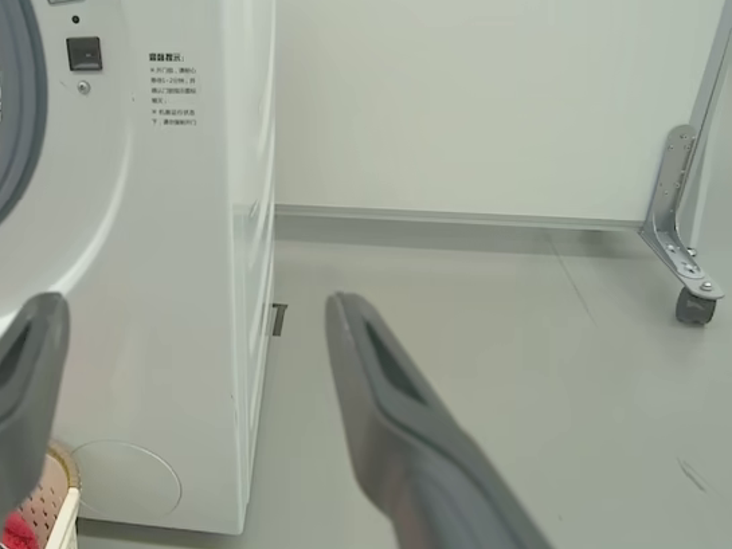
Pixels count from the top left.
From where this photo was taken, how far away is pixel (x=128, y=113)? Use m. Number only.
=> 0.357
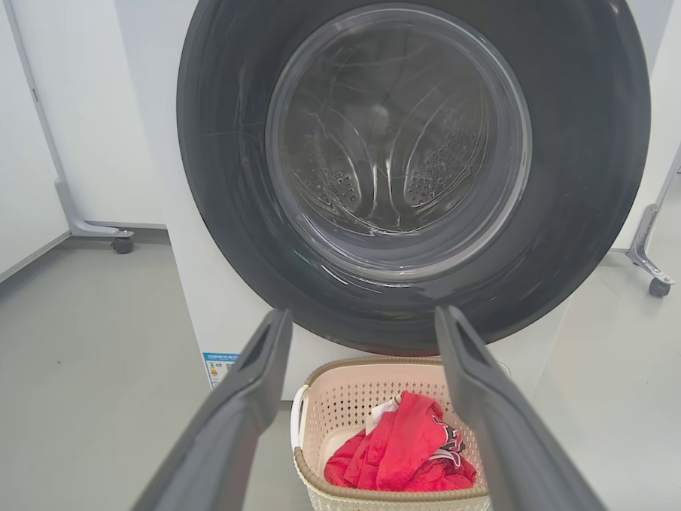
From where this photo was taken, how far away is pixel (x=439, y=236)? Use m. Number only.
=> 0.470
